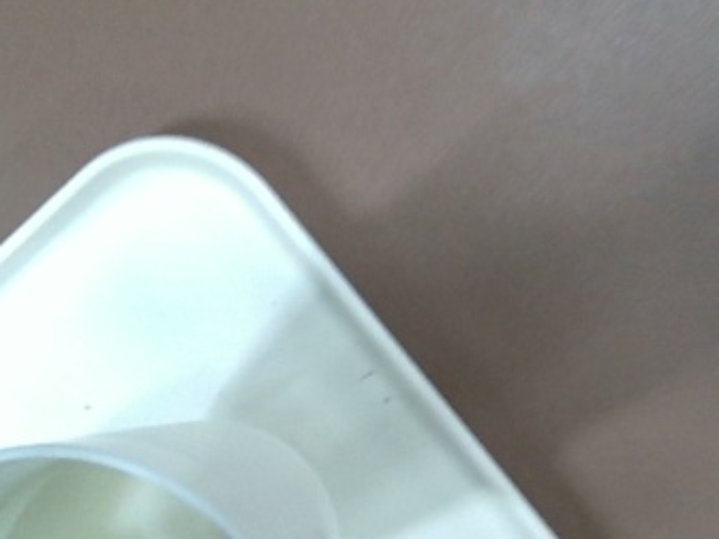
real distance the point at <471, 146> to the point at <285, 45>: 5.3 centimetres
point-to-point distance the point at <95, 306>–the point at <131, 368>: 1.9 centimetres
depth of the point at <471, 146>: 20.6 centimetres
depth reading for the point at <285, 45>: 21.0 centimetres
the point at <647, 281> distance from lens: 20.5 centimetres
